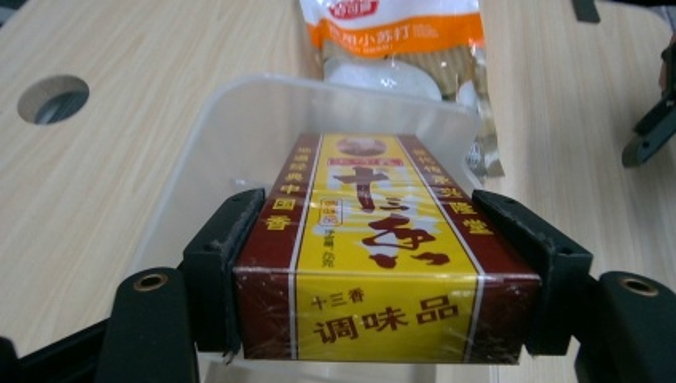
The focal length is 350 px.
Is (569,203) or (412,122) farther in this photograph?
(569,203)

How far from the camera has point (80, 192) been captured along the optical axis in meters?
0.23

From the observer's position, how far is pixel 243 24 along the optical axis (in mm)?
313

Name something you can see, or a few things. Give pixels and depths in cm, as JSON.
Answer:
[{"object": "seasoning box", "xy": [383, 246], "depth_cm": 7.6}]

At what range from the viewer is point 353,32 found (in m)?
0.29

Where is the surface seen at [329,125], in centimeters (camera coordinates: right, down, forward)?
(-0.5, -3.5, 18.3)

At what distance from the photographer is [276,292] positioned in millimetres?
69

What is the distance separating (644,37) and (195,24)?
428 mm

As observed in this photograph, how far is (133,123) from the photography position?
10.17 inches

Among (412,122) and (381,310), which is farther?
(412,122)

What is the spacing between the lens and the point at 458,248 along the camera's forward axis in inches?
3.02

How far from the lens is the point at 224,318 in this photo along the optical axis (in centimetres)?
6.9

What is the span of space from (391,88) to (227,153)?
13.6 centimetres

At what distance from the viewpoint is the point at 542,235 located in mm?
72

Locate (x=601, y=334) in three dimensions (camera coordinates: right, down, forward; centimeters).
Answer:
(4.7, 2.5, 6.1)

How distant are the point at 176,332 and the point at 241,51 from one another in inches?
11.36

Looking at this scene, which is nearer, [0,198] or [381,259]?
[381,259]

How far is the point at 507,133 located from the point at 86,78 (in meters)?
0.34
